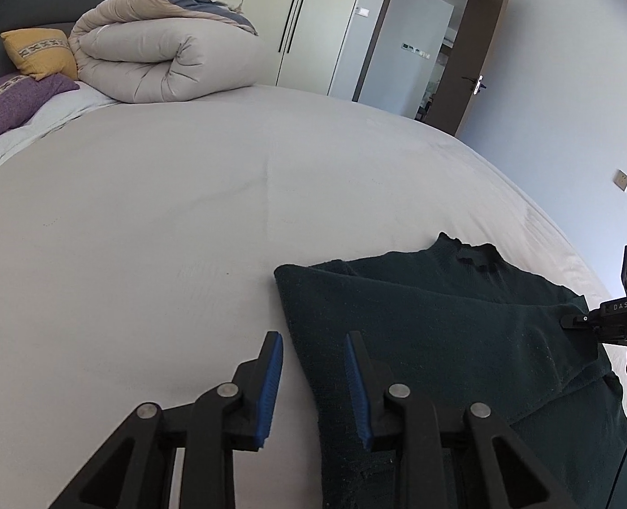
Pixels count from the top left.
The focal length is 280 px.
rolled beige duvet (x, y) ... (163, 55)
the spot at pixel (407, 41) depth from viewpoint (centimetres) ... 262.6
deeper of the spot at pixel (115, 123) and the spot at pixel (429, 128) ... spot at pixel (429, 128)
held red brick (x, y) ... Not visible.
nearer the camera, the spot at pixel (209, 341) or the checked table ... Checked table not found.
viewer distance to the white bed at pixel (155, 235) (centimetres) ... 22.5
dark green knit sweater position in the image ... (438, 315)
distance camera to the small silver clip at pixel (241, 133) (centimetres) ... Not visible.
